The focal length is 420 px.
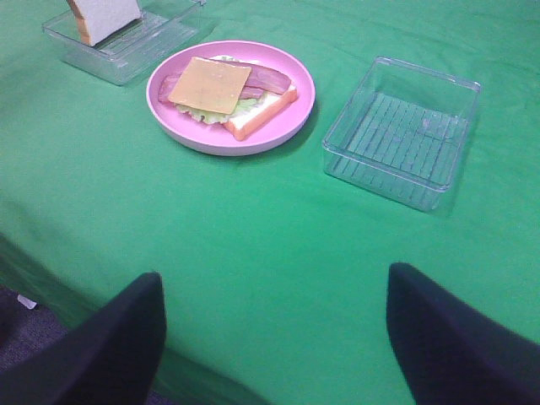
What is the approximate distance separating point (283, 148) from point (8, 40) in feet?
1.43

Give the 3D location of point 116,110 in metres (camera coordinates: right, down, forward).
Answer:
(-0.189, -0.094, 0.521)

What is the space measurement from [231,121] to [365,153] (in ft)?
0.52

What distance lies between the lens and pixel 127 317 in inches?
3.59

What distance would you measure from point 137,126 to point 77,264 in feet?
0.59

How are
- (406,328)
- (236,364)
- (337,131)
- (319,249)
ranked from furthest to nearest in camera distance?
(337,131)
(319,249)
(236,364)
(406,328)

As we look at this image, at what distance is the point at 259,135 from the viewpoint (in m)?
0.49

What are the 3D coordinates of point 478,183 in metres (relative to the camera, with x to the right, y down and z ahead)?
(0.229, -0.004, 0.466)

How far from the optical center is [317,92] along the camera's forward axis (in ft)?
1.84

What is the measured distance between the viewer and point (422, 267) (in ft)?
1.30

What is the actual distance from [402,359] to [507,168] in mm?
445

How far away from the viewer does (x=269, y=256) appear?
1.306 ft

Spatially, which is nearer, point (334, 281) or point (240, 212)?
point (334, 281)

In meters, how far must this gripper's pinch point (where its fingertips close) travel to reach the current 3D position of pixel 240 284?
0.27

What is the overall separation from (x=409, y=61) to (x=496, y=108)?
137 millimetres

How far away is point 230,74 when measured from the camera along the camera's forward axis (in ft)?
1.72

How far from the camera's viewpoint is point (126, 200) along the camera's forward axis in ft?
1.42

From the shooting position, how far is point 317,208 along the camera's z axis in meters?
0.44

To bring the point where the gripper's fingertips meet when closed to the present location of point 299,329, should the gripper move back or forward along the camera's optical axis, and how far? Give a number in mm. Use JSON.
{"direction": "forward", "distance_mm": 234}

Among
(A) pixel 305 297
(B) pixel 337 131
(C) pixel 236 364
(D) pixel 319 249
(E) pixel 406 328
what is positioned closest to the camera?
(E) pixel 406 328

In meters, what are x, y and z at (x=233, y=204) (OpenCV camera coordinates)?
(-0.038, 0.019, 0.436)

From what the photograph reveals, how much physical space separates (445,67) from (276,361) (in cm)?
47.7

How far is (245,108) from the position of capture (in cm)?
49.5

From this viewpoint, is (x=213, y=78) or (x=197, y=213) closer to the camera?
(x=197, y=213)

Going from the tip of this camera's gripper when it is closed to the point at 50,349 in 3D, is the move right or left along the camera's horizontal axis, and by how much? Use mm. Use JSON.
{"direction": "left", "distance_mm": 40}

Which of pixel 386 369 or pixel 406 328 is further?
pixel 386 369

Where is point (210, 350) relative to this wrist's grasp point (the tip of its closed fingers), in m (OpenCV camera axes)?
(-0.048, 0.102, 0.224)
